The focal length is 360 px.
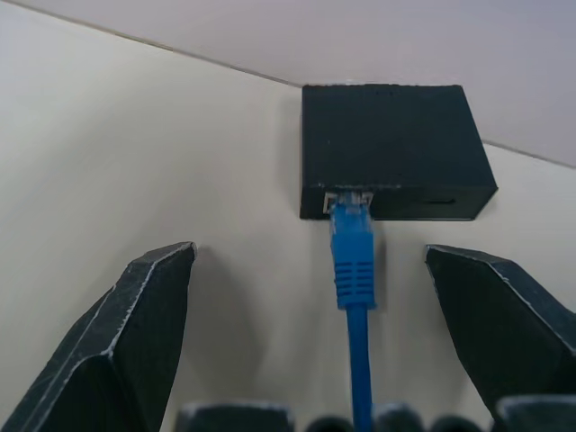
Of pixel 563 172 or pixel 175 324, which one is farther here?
pixel 563 172

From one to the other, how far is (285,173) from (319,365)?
6.0 centimetres

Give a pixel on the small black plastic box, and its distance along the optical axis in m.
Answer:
(391,153), 0.100 m

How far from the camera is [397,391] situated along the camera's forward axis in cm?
8.7

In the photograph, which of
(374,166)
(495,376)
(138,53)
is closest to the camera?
(495,376)

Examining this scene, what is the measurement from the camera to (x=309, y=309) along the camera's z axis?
0.10 meters

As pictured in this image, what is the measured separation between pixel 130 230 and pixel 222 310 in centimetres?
3.8

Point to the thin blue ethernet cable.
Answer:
(353, 261)

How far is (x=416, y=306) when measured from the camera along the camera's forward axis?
9.7 centimetres

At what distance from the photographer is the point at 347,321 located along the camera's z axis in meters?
0.09

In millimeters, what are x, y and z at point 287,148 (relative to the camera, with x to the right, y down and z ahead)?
(1, -23, 123)

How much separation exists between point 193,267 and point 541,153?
12.2 centimetres

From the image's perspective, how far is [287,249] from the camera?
10.6cm

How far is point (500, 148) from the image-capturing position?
123 mm

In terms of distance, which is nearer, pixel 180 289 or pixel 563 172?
pixel 180 289

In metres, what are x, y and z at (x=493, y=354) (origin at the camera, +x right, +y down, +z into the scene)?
(0.043, 0.028, 0.072)

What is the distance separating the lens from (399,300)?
97mm

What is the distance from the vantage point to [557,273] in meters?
0.10
